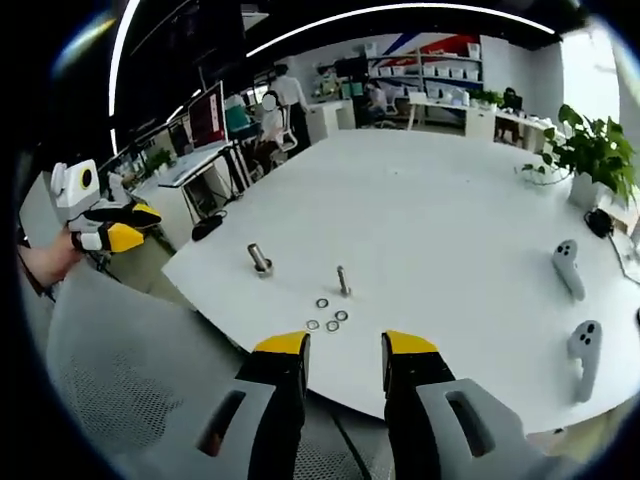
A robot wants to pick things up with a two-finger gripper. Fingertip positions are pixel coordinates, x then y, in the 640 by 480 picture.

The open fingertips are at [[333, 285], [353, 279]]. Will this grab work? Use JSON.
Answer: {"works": true}

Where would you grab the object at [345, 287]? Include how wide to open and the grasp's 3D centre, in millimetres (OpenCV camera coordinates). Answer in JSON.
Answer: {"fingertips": [[330, 274], [356, 290]], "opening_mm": 50, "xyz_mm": [9, 60, 300]}

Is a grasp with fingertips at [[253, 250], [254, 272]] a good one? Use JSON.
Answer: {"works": true}

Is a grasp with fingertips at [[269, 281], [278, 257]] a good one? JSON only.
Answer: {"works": false, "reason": "misses"}

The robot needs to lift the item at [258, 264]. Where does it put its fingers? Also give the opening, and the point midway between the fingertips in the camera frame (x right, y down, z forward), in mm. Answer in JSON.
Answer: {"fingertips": [[249, 266], [268, 251]], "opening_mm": 45, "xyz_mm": [-138, 33, 356]}

